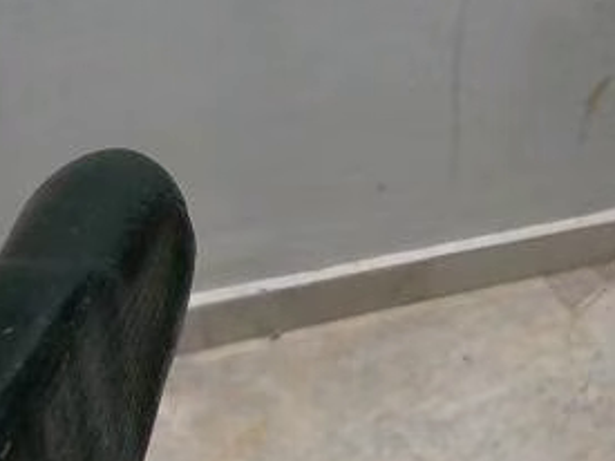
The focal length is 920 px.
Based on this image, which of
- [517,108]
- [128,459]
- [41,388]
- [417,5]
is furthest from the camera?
[517,108]

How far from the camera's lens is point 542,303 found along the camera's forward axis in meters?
1.164

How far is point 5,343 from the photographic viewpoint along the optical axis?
6.8cm

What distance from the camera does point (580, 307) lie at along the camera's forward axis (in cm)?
115.7

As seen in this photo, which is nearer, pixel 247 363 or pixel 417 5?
pixel 417 5

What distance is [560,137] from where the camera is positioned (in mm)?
1048

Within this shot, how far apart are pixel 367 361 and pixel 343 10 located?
1.461ft

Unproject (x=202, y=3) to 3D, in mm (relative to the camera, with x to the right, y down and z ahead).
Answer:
(-94, -205, 826)

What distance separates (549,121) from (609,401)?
1.118ft

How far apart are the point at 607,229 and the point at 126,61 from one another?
0.662 m

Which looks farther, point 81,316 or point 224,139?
point 224,139

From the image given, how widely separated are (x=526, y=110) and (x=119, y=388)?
972 millimetres

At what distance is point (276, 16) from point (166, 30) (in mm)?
100

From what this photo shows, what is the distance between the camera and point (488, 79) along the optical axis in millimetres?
961

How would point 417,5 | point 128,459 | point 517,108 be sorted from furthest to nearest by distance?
point 517,108
point 417,5
point 128,459

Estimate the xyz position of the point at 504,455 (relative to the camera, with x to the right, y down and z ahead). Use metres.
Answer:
(0.221, 0.253, 1.017)

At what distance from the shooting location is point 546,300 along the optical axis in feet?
3.829

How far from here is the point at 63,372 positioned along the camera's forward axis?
6.9 cm

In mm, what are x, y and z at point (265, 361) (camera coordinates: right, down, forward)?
(-49, 157, 1116)

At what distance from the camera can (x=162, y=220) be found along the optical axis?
96mm

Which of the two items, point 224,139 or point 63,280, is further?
point 224,139

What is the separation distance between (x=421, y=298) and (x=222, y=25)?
480mm

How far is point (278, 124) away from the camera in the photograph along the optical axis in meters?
0.937
